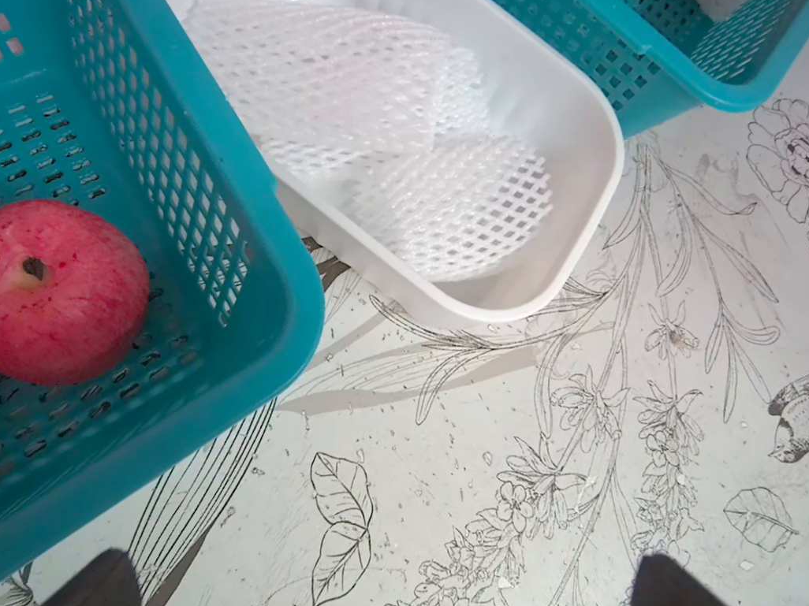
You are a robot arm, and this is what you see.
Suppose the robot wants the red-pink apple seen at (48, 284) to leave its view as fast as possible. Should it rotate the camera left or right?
Right.

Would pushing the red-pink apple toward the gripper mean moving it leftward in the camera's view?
No.

